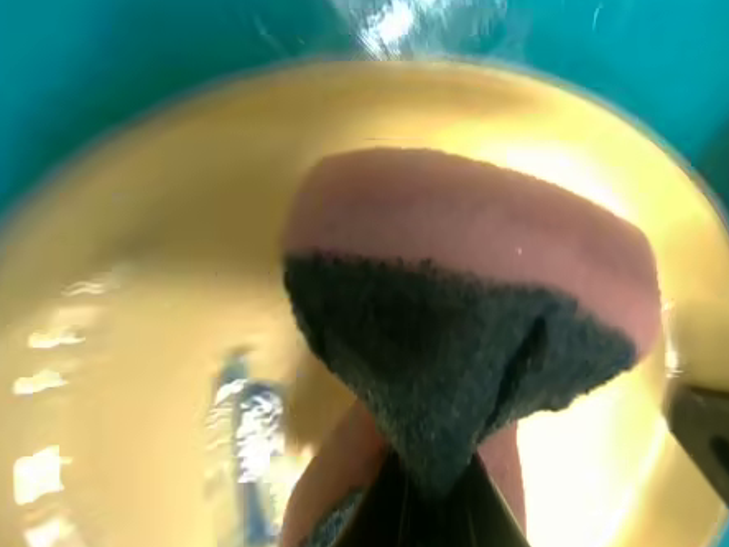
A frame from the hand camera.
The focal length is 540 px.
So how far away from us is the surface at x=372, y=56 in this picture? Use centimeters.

The camera is 11 centimeters from the surface at x=372, y=56.

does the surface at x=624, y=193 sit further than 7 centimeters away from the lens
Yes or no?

Yes.

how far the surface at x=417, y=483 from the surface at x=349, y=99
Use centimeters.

The distance is about 8 centimeters.

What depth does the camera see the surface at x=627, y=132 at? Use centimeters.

I'd estimate 12 centimeters.

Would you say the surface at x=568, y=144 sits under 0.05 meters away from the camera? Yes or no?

No.

